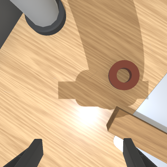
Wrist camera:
Along the camera's viewing axis, point (93, 24) is 301 mm out.
Along the camera's viewing axis, point (154, 140) is 241 mm out.
Along the camera's viewing axis, the block located at (145, 136) is 243 mm out.
Along the camera's viewing axis, point (67, 160) is 301 mm out.
